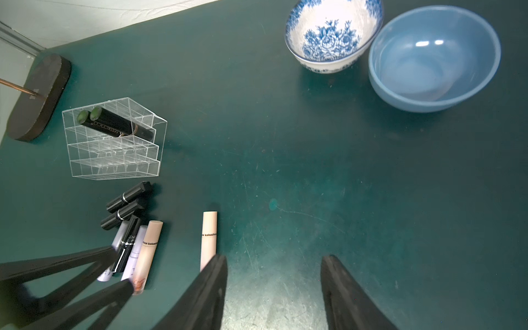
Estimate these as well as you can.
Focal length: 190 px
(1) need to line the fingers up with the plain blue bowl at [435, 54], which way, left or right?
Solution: Right.
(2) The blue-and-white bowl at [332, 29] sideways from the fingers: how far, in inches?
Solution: Right: 3.5 in.
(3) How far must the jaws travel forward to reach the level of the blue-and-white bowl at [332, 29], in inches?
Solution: 10.2 in.
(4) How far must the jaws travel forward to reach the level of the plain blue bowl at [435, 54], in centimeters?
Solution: 20.4 cm.
